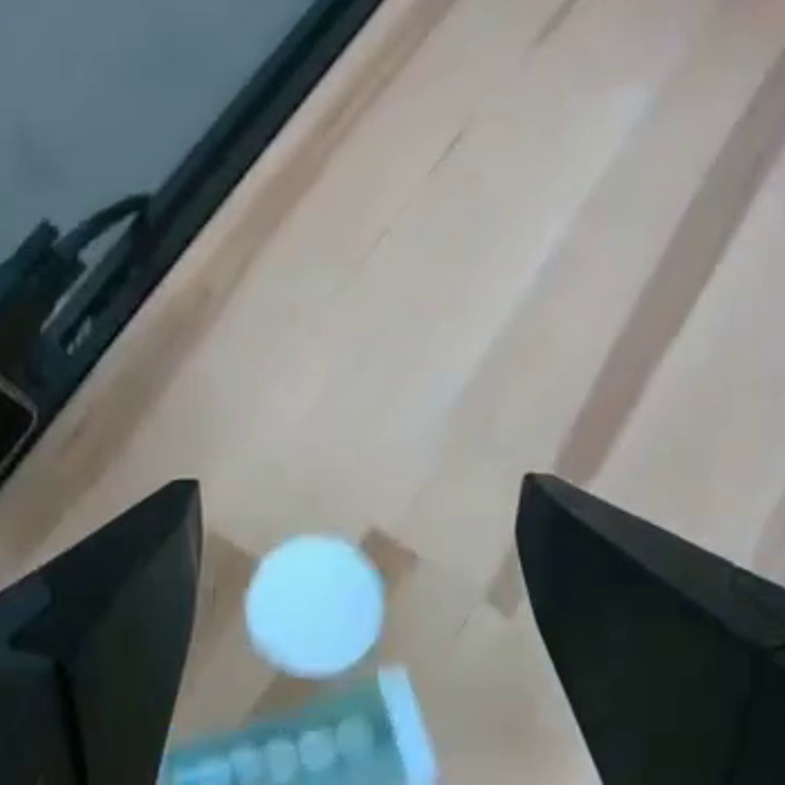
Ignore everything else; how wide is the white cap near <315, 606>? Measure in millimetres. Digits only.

27

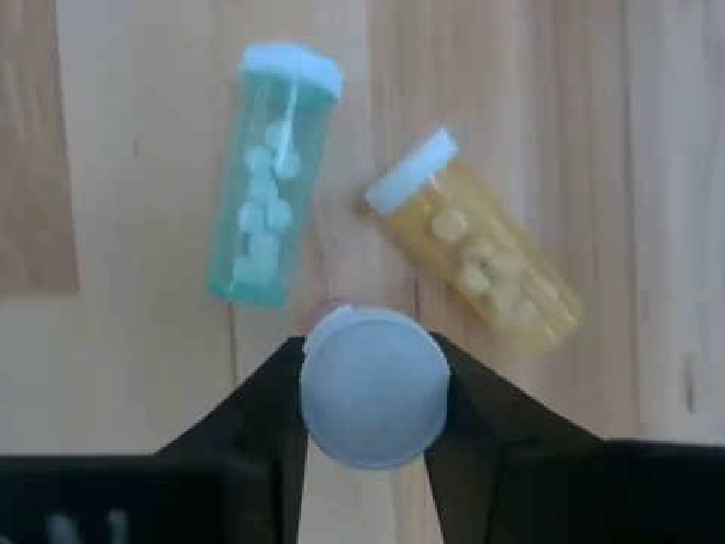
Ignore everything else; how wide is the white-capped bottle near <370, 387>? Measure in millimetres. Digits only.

25

